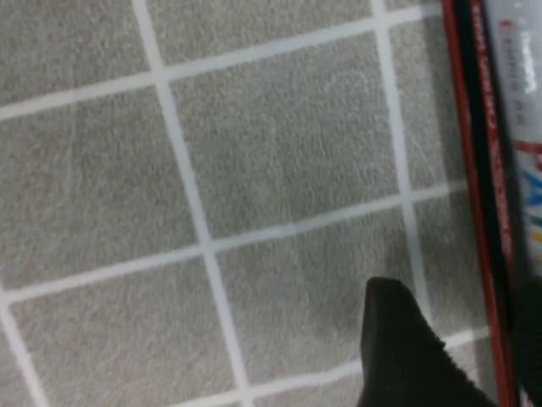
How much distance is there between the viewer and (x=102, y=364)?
126 millimetres

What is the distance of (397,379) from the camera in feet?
0.23

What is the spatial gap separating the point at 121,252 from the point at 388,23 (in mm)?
81

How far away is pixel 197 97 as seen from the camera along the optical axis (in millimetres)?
116

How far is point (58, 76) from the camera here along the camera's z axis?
11.2 cm

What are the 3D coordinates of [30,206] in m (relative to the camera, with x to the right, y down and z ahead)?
(-0.054, -0.001, 0.118)

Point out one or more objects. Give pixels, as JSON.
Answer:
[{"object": "pen", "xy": [476, 196]}]

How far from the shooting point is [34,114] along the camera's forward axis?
0.371 feet

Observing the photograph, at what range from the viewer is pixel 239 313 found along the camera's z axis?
0.13 metres

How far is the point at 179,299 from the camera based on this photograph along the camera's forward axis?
12.7cm

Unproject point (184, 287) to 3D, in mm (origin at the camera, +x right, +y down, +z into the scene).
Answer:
(-20, 19, 126)

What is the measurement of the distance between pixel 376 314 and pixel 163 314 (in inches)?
2.20

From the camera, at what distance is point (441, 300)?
0.13 metres

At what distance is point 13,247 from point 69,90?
3.9 centimetres

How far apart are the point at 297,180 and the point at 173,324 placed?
4.7cm
